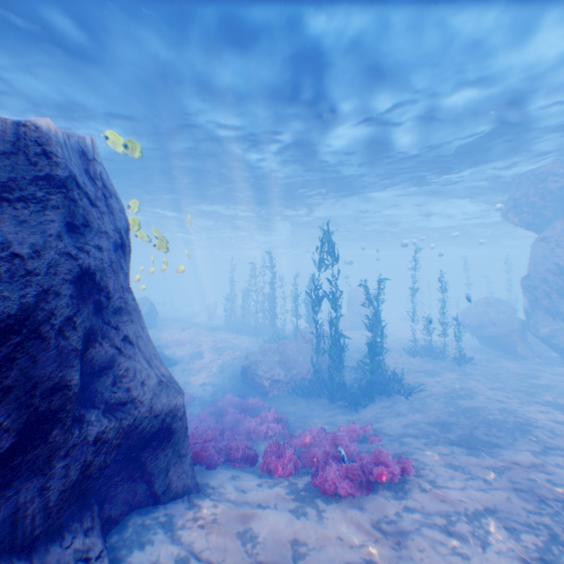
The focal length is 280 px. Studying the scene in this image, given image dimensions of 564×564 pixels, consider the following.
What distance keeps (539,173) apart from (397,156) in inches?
393

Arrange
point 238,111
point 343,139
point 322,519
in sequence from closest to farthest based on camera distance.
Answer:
point 322,519, point 238,111, point 343,139

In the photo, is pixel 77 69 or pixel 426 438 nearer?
pixel 426 438

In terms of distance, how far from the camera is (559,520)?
5.11m

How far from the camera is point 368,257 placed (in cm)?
6925

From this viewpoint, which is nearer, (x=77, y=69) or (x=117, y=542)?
(x=117, y=542)

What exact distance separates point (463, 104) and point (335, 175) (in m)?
9.07

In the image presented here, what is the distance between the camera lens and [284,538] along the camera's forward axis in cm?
466

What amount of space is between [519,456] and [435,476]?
2.60 metres

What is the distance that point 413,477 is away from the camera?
6.51 m

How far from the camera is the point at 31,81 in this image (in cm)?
1162

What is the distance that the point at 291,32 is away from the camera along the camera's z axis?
30.7 ft

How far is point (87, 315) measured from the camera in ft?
13.6

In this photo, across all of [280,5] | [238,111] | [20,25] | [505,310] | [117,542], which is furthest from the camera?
[505,310]

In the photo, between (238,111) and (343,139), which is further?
(343,139)

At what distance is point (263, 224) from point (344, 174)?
1674 cm

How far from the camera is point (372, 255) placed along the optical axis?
6438 cm

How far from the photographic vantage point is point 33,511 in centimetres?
309

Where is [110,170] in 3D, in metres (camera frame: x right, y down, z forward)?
(-12.23, -7.96, 20.12)

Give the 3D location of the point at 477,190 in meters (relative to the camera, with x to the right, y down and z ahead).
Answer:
(16.40, -7.66, 23.69)

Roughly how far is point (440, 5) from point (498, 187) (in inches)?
759

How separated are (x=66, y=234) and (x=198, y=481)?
530cm

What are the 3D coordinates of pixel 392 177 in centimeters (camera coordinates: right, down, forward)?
(827, -781, 2108)
